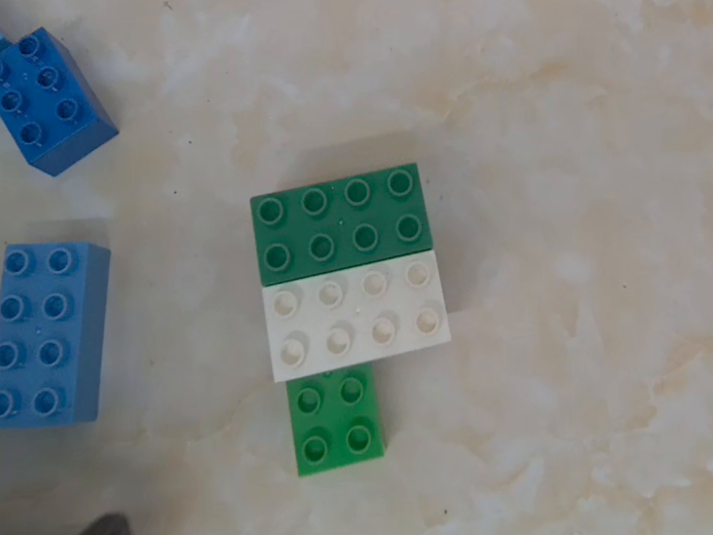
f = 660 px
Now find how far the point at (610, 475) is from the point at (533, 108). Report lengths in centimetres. Roughly 15.1 cm
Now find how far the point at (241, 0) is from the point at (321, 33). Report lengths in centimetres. Roughly 4.2 cm
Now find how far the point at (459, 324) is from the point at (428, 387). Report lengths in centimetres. Roughly 2.7 cm
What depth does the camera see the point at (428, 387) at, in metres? Roughly 0.277 m
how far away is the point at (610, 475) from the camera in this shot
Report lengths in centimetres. Roughly 26.3 cm
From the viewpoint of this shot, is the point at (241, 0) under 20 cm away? No
